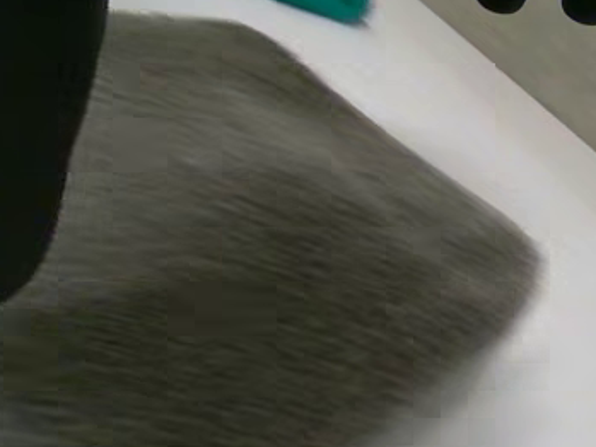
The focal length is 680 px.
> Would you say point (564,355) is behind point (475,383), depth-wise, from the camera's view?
yep
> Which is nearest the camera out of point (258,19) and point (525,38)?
point (258,19)
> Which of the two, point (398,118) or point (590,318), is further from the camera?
point (398,118)
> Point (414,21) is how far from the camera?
744 millimetres
